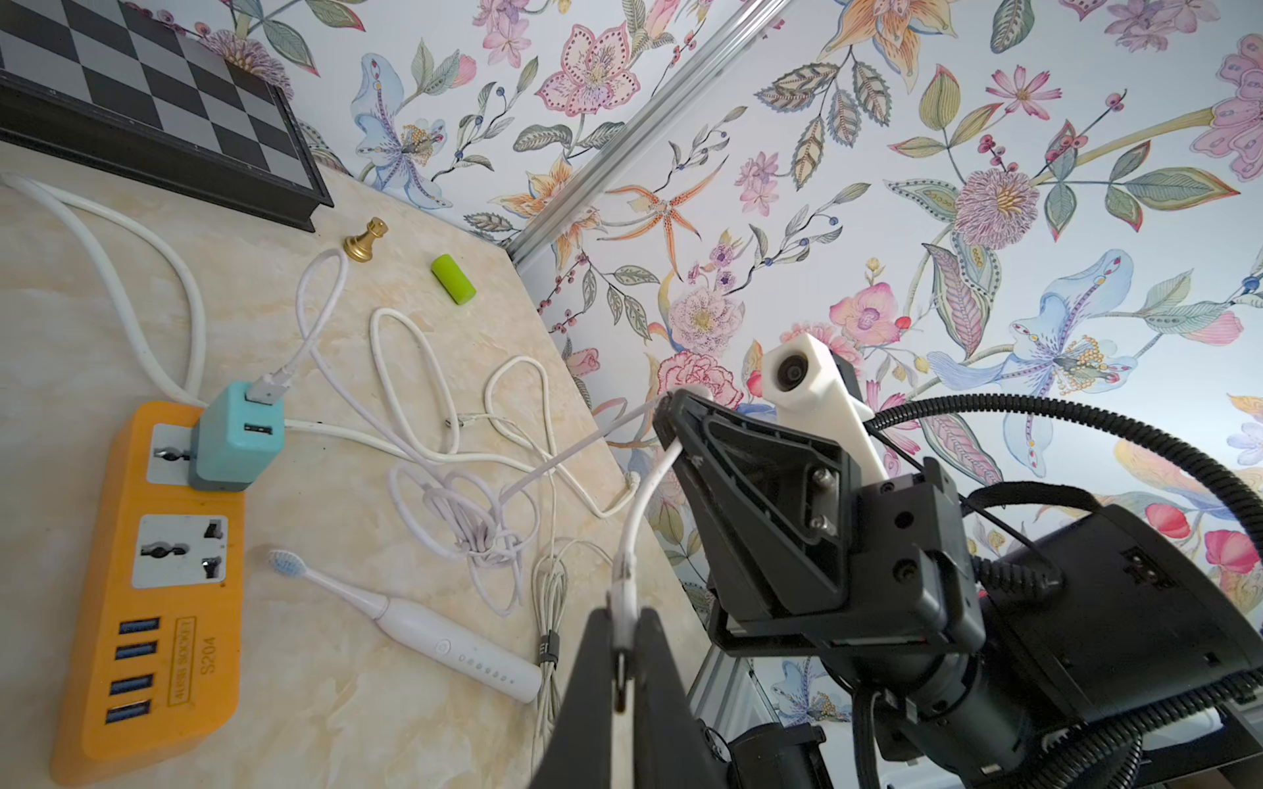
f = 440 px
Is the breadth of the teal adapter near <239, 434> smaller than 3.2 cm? no
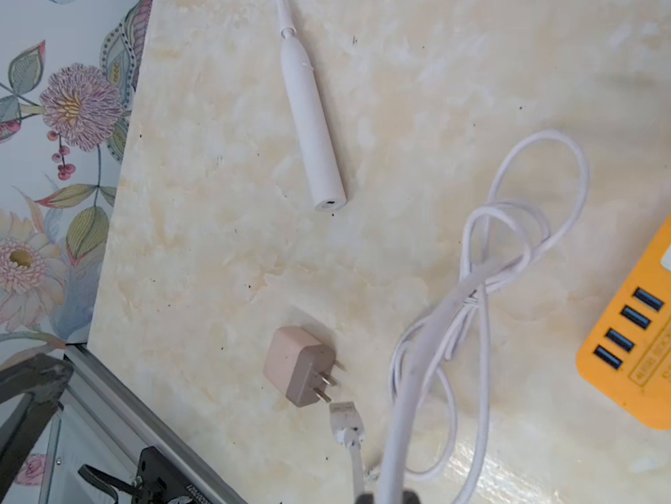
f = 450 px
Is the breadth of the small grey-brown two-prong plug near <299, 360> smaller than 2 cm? no
